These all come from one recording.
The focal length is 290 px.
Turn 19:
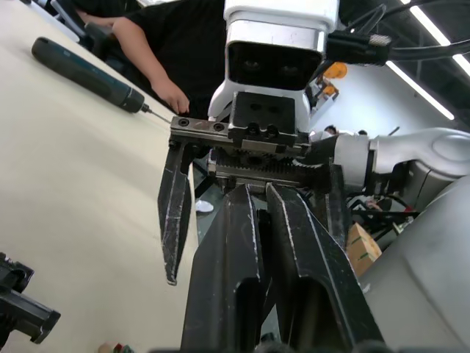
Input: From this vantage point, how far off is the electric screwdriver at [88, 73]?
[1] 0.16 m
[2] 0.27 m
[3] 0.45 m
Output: 3
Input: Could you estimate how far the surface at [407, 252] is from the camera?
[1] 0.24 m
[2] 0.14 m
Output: 1
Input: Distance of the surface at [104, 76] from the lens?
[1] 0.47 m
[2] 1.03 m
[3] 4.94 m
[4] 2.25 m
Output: 1
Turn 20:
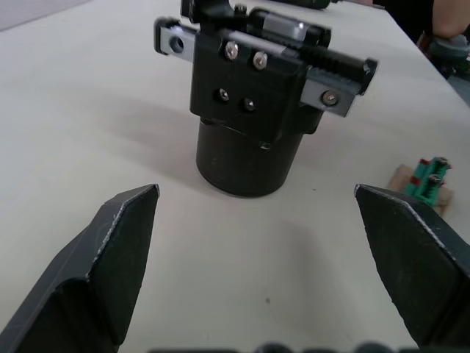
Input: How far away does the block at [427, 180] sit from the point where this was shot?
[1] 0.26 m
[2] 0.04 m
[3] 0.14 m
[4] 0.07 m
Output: 3
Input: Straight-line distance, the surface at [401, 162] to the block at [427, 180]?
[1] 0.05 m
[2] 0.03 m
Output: 2
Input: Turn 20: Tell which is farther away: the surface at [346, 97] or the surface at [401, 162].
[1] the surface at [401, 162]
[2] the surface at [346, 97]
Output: 1
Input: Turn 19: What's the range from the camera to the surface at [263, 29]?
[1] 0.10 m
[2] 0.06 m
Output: 1
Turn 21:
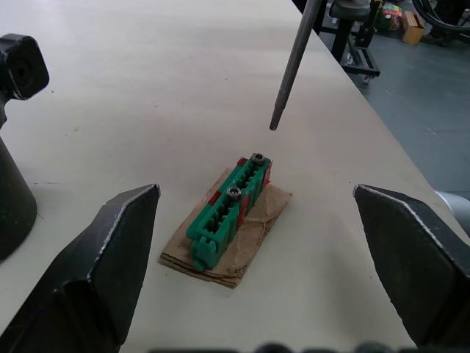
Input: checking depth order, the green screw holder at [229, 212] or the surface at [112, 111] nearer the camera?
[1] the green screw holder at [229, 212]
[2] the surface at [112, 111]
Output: 1
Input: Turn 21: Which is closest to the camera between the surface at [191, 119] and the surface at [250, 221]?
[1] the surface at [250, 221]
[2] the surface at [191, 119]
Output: 1
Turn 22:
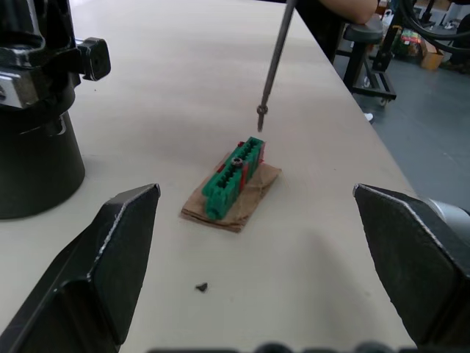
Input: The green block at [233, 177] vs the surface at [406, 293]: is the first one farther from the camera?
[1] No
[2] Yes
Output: 2
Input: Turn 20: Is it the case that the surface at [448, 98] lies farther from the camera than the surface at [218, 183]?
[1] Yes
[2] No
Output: 1
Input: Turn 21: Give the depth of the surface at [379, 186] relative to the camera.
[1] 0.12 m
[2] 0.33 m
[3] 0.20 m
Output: 1
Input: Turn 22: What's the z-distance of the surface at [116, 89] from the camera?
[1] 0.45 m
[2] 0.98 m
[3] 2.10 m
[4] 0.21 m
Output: 4
